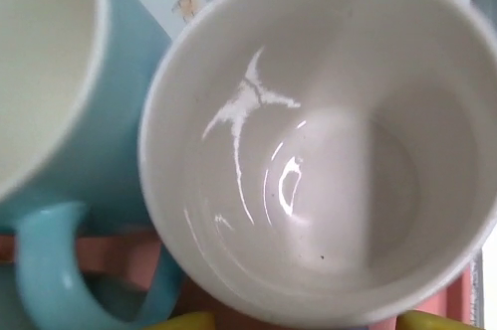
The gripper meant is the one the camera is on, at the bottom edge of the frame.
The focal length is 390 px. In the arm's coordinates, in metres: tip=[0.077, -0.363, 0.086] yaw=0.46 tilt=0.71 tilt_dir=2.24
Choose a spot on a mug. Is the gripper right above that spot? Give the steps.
Mug: pixel (70, 55)
Spot straight below the gripper: (305, 329)
Gap right in the image ≈ -0.071 m
Gap up in the image ≈ 0.081 m
Image right, in the arm's axes = (cos(yaw), sin(yaw)) = (cos(0.46), sin(0.46)) = (0.896, 0.444)
Image up, in the arm's axes = (-sin(yaw), cos(yaw)) = (-0.444, 0.896)
Move = gap right * image right + gap up * image up = -0.071 * (0.896, 0.444) + 0.081 * (-0.444, 0.896) = (-0.100, 0.041) m
Goal = tip + move = (0.077, -0.363) + (-0.100, 0.041) = (-0.023, -0.322) m
Distance to move = sqrt((-0.100)^2 + 0.041^2) = 0.108 m
Lined up (within 0.02 m)? 0.108 >= 0.02, so no
